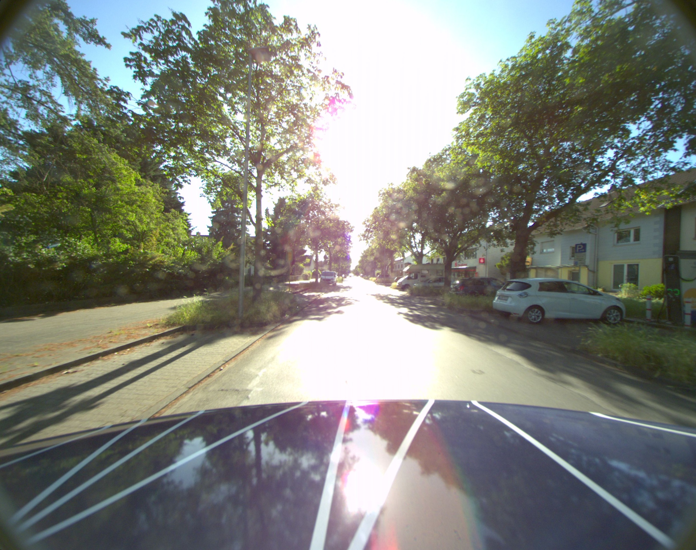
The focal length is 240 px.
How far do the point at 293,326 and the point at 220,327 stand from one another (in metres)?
2.13

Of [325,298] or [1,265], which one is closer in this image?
[1,265]

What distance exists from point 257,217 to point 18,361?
6.75 metres

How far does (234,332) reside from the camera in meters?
6.75

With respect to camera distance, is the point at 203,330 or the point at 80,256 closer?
the point at 203,330

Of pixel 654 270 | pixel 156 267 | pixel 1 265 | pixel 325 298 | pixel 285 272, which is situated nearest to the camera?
pixel 1 265

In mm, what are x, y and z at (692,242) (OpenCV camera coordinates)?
(22438, -2302, 15969)

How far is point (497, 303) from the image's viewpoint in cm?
927

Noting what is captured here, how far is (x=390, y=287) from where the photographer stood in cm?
3132

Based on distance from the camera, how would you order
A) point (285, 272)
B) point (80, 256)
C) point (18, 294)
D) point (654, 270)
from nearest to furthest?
1. point (18, 294)
2. point (80, 256)
3. point (654, 270)
4. point (285, 272)

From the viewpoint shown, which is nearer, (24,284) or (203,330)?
(203,330)

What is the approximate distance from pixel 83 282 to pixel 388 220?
16554 mm

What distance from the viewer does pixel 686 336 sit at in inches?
279

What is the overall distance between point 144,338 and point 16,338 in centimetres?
241

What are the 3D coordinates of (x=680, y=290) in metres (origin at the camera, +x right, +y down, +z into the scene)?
(10.22, 0.38, 7.54)

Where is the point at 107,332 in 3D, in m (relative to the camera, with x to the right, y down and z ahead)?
(-5.80, 1.30, 5.85)

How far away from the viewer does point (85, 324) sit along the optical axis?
657 centimetres

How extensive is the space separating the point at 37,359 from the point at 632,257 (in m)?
31.5

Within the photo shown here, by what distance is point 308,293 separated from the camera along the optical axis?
20.4m

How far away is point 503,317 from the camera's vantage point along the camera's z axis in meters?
9.58

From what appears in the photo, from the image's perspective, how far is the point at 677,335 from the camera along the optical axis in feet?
23.8

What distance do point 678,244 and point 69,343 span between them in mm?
30626

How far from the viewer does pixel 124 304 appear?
32.5 feet
